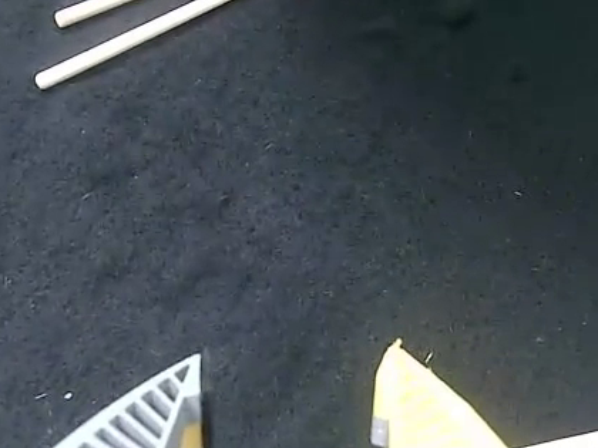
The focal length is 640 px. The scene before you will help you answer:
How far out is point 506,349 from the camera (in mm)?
220

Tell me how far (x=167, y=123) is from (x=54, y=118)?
1.59 inches

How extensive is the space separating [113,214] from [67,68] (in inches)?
2.61

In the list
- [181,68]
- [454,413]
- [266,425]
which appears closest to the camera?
[454,413]

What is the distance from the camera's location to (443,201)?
0.249 m

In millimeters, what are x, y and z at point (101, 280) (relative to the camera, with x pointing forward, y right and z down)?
(203, -63, 18)

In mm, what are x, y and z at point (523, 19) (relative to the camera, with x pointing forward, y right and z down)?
(306, 101, -92)

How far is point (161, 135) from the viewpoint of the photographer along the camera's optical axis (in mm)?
237

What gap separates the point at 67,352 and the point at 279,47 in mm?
153

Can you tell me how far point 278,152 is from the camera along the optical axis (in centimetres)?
24.3

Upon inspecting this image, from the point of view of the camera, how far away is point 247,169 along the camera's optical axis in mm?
236

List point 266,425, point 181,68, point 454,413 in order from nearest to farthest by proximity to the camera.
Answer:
point 454,413 → point 266,425 → point 181,68

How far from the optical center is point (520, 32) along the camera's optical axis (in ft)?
0.991

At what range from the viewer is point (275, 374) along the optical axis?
0.646ft

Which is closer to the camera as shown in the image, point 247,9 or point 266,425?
point 266,425

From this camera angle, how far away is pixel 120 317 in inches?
7.77

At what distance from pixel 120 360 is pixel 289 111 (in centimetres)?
11.9

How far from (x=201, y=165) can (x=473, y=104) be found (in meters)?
0.121

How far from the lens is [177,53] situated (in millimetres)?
260

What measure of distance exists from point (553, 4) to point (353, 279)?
0.180 meters

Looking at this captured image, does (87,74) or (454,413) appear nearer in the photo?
(454,413)

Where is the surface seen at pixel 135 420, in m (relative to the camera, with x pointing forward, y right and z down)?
(0.102, -0.027, 0.032)

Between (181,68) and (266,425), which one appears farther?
(181,68)
